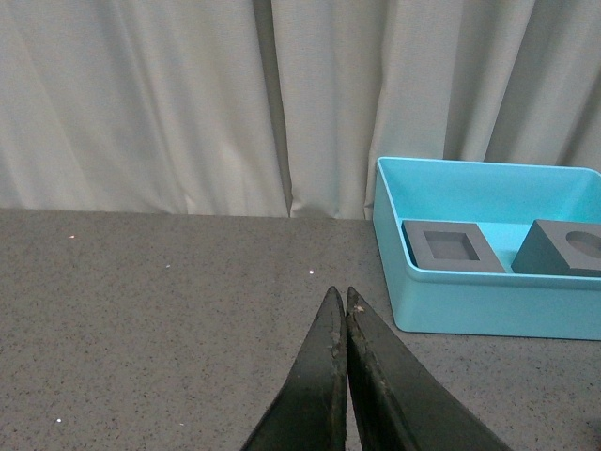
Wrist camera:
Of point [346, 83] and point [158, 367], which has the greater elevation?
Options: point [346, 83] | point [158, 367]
point [346, 83]
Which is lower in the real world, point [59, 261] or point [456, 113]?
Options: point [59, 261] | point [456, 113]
point [59, 261]
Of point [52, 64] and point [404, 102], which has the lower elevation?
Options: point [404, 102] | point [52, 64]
point [404, 102]
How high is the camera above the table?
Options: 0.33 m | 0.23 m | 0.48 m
0.33 m
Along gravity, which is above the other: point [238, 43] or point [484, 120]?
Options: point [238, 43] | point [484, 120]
point [238, 43]
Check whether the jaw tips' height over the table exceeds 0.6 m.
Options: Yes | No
No
